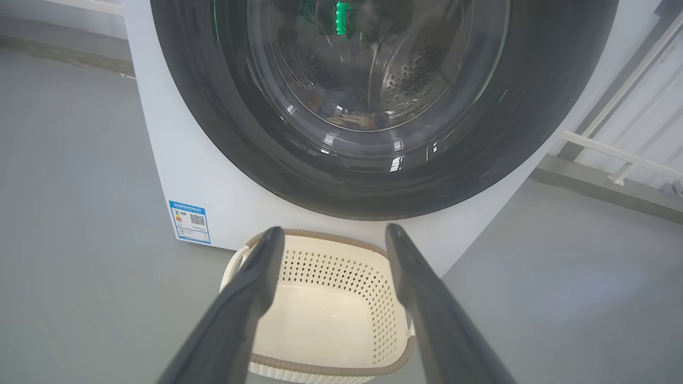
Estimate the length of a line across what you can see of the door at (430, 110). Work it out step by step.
Real size ≈ 45.7 cm
Endpoints: (190, 110), (569, 110)
Apparent size = 569 − 190 = 379 px
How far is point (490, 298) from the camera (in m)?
0.65
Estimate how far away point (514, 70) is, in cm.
29.2
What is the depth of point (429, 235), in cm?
49.8
